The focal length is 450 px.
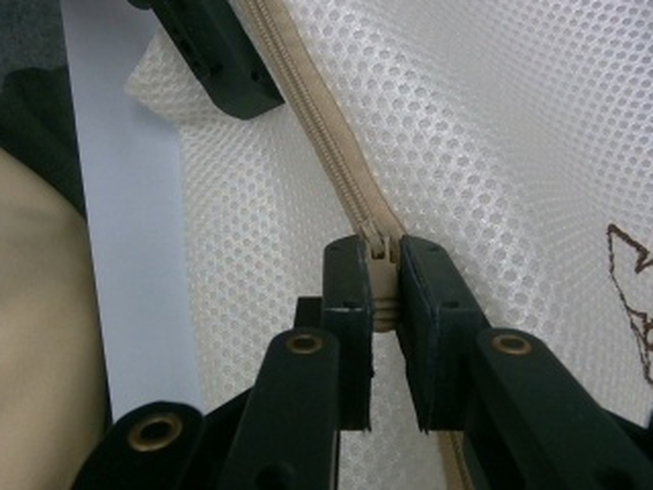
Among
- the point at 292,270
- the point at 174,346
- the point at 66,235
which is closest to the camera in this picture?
the point at 292,270

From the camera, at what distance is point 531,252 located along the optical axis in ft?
0.302

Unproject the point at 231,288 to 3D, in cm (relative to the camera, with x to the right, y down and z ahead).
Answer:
(-3.0, 1.4, 14.4)

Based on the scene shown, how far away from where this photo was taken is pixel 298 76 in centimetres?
10.4

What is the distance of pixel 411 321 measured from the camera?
3.22 inches

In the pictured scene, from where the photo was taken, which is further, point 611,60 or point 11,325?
point 11,325

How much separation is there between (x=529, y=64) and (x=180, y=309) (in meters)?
0.160

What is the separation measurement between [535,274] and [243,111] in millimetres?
111

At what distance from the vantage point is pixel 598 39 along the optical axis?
0.534ft

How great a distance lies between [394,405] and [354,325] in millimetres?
34

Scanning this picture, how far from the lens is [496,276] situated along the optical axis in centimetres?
9.1

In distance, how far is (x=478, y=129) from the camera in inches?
3.91

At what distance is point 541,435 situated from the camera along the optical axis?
1.97 inches

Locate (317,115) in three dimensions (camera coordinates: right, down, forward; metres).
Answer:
(-0.002, -0.030, 0.102)

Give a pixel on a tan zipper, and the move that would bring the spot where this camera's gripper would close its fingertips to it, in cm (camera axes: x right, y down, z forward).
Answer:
(317, 133), offset (-1.5, -3.2, -0.8)

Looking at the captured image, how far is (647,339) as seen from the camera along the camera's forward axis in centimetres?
13.1

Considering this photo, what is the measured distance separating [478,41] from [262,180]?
0.331 ft

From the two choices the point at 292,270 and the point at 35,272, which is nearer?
the point at 292,270
